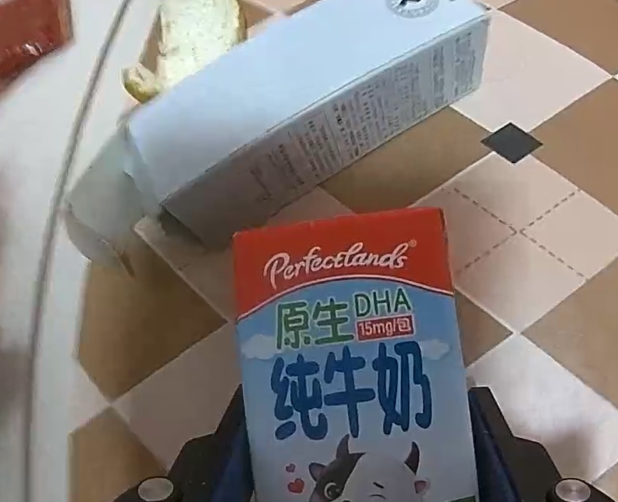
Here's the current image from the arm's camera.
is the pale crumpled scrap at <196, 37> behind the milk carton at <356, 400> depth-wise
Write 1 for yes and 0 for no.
1

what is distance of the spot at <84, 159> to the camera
17.4 cm

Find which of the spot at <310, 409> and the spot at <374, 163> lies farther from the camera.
the spot at <374, 163>

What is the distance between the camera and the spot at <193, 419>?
13.5 cm

